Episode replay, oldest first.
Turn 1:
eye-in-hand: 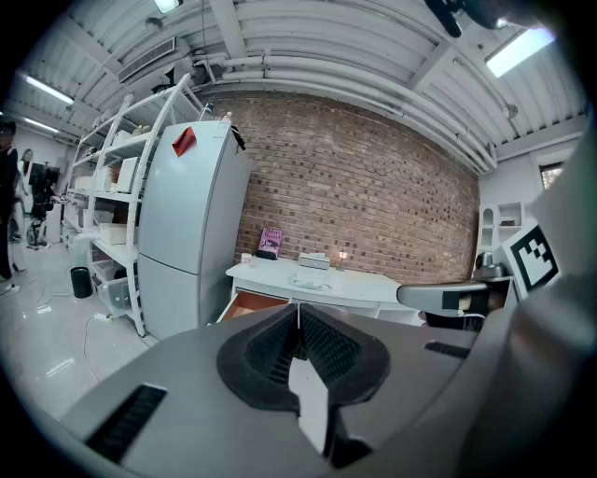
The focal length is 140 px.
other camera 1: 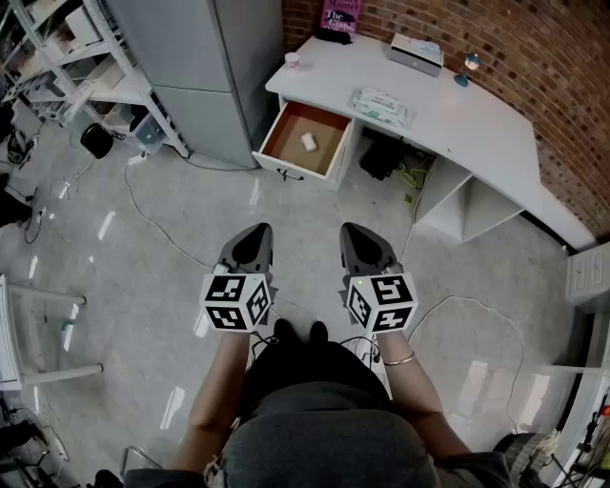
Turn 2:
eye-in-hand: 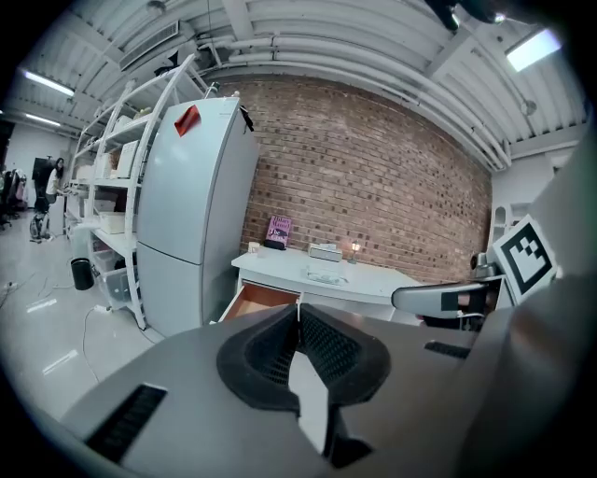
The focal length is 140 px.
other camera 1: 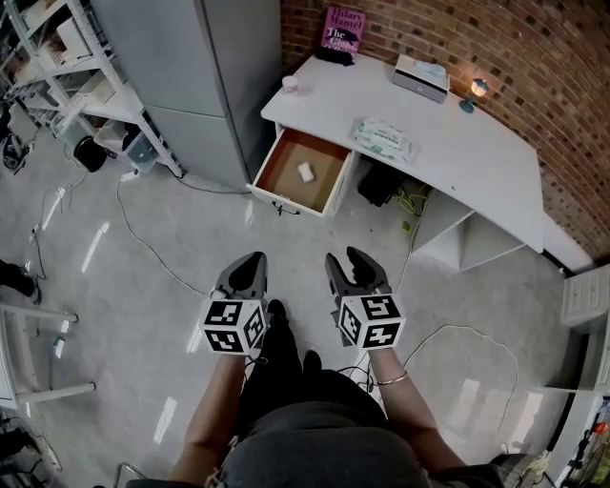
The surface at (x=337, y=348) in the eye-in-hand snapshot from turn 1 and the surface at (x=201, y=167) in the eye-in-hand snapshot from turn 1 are 84.9 centimetres apart.
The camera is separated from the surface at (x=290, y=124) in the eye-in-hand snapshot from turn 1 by 119.9 centimetres.
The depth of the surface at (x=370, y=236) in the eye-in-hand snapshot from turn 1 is 127.0 centimetres.
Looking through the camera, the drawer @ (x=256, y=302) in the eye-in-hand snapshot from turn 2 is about 70.6 centimetres away.
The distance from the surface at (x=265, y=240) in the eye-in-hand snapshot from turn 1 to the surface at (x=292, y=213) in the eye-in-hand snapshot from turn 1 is 33.5 centimetres.
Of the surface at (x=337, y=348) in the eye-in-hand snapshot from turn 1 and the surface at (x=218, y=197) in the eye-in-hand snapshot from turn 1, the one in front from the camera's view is the surface at (x=337, y=348) in the eye-in-hand snapshot from turn 1.
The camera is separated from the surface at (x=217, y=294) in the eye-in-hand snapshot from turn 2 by 83.0 centimetres.
